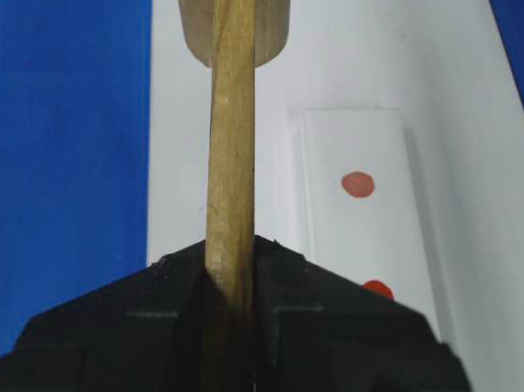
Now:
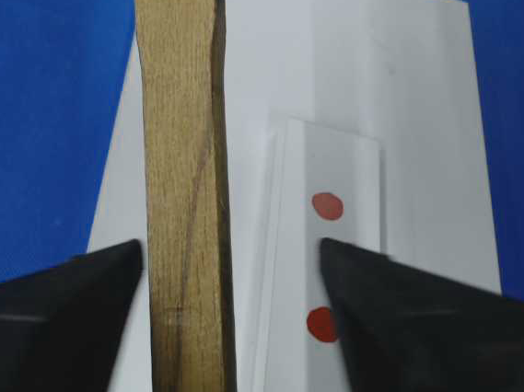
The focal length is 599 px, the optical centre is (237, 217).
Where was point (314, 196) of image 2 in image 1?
[343, 178]
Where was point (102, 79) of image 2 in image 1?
[131, 119]
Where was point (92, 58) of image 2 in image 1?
[119, 103]
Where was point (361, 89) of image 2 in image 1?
[375, 64]
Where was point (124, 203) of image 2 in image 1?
[170, 226]
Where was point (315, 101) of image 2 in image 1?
[331, 88]
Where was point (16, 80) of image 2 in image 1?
[58, 140]
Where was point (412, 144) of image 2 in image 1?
[437, 104]
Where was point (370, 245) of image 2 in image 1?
[407, 212]
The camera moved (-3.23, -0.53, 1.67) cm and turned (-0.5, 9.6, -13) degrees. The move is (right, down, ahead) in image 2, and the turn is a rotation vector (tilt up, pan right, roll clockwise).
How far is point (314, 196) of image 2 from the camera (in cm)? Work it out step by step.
Same point in image 1: (343, 178)
Lens distortion: small
Without the rotation = (343, 178) rotated by (0.5, -9.6, 13) degrees = (249, 187)
Shift in x = 249 − 314 = -65 px
Pixels from centre = 249 − 237 = 12 px
Depth = (focal length × move right − pixels from centre × move ahead) ÷ shift = (599 × (-3.23) − 12 × 1.67) ÷ (-65) = (-1934.77 − 20.04) ÷ (-65) = -1954.81 ÷ (-65) = 30.1 cm
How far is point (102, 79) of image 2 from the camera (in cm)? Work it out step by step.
Same point in image 1: (131, 119)
Lens distortion: small
Without the rotation = (131, 119) rotated by (0.5, -9.6, 13) degrees = (51, 75)
Shift in x = 51 − 102 = -51 px
Pixels from centre = 51 − 237 = -186 px
Depth = (focal length × move right − pixels from centre × move ahead) ÷ shift = (599 × (-3.23) − (-186) × 1.67) ÷ (-51) = (-1934.77 − (-310.62)) ÷ (-51) = -1624.15 ÷ (-51) = 31.8 cm
